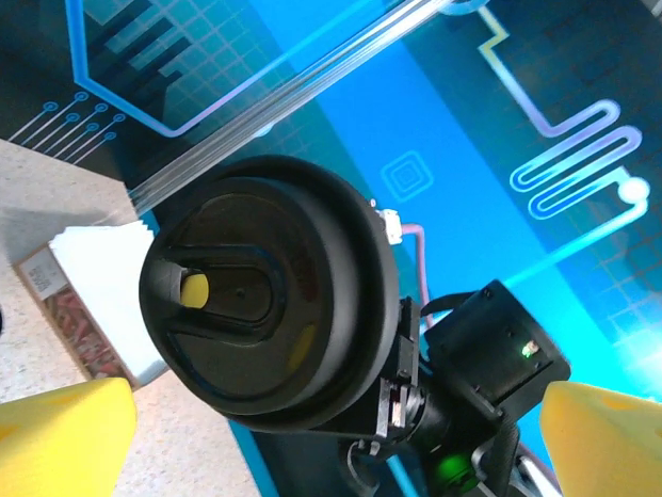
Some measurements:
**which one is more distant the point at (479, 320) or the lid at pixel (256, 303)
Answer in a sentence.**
The more distant is the point at (479, 320).

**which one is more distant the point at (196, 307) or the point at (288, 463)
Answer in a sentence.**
The more distant is the point at (288, 463).

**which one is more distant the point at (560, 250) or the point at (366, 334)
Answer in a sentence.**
The more distant is the point at (560, 250).

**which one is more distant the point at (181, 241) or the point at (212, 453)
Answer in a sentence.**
The more distant is the point at (212, 453).

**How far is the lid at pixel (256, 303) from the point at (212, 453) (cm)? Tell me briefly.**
Approximately 59.9 centimetres.

